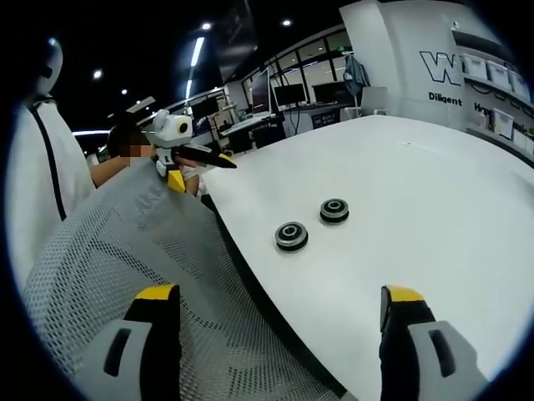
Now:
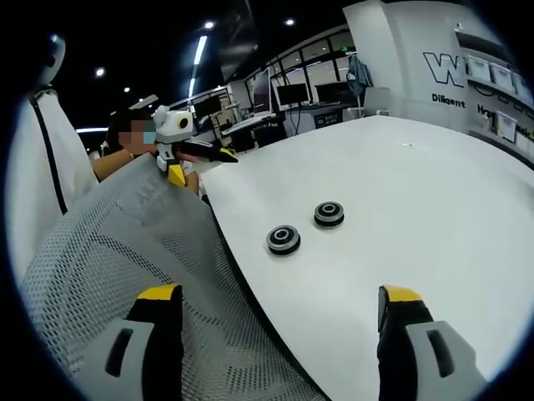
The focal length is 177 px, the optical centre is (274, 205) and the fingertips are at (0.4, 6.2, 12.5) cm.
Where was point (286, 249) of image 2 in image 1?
[294, 245]
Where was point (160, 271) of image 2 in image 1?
[159, 276]
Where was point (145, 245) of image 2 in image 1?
[144, 250]
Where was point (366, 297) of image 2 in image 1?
[369, 296]
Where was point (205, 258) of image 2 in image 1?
[204, 262]
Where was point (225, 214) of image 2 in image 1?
[228, 213]
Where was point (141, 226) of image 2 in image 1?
[140, 231]
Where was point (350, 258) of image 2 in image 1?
[355, 253]
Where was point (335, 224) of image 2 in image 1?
[341, 220]
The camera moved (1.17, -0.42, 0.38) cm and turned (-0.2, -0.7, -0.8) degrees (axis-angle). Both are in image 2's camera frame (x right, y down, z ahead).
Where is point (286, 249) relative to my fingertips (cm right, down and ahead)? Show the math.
Same point in image 1: (294, 245)
Lens distortion: small
Corrected for the turn = (294, 245) rotated by (0.2, 0.7, 0.8) degrees = (296, 245)
Shift in x = 296 − 286 = 10 px
Pixels from centre = 296 − 274 = 22 px
Depth = (focal length × move right − pixels from centre × move ahead) / shift = (177 × 1.17 − 22 × 0.38) / 10 = (207.09 − 8.36) / 10 = 198.73 / 10 = 19.9 cm
Right of the camera = (x − centre x) × depth / focal length = (286 − 274) × 19.9 / 177 = 1.3 cm
Down from the camera = (y − centre y) × depth / focal length = (249 − 205) × 19.9 / 177 = 4.9 cm
From the fingertips = (right, down, depth) − fingertips = (1.3, 4.9, 19.9) − (0.4, 6.2, 12.5) = (0.9, -1.3, 7.4) cm
Between the fingers? no
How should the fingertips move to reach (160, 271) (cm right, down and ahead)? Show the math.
Same point in image 1: (159, 276)
Lens distortion: too large to triangulate
Depth ≈ 14.1 cm
Right of the camera ≈ -11.4 cm
Down from the camera ≈ 6.6 cm
From the fingertips = (right, down, depth) − fingertips = (-11.4, 6.6, 14.1) − (0.4, 6.2, 12.5) = (-11.8, 0.4, 1.6) cm
Between the fingers? no
